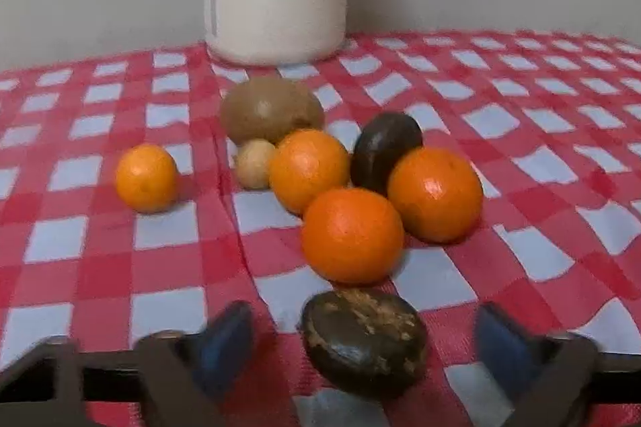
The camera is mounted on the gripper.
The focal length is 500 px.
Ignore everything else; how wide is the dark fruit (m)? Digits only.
0.03
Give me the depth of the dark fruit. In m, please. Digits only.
0.12
